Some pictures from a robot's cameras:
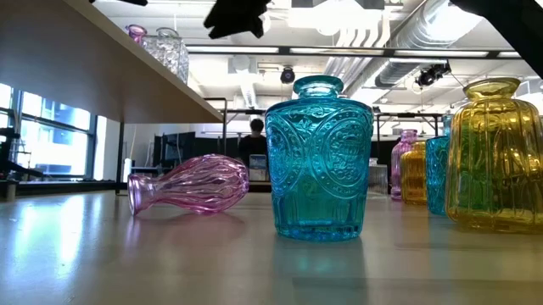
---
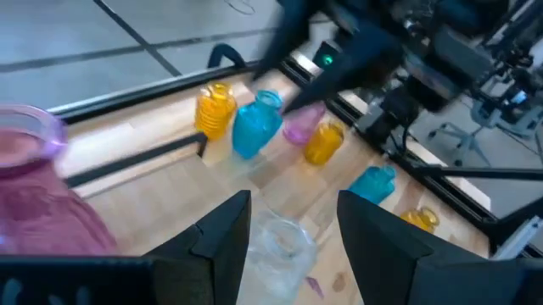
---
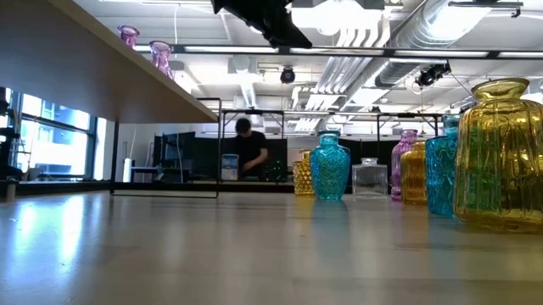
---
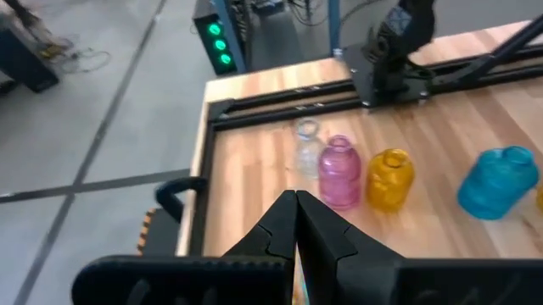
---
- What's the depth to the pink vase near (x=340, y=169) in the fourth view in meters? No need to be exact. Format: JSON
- {"result_m": 0.37}
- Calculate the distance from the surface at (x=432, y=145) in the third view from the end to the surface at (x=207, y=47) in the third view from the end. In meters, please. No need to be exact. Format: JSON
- {"result_m": 2.46}
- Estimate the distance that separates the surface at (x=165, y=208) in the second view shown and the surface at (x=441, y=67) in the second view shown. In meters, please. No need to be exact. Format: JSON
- {"result_m": 0.24}
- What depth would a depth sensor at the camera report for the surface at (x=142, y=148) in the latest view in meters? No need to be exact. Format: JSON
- {"result_m": 1.93}
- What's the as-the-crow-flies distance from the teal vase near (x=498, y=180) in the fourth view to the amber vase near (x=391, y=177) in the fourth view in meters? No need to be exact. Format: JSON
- {"result_m": 0.12}
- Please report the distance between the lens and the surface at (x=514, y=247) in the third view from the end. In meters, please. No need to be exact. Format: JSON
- {"result_m": 0.59}
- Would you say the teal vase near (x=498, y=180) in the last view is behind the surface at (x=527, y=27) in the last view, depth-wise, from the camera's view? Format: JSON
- {"result": false}
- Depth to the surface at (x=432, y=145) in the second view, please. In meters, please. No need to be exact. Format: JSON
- {"result_m": 2.86}
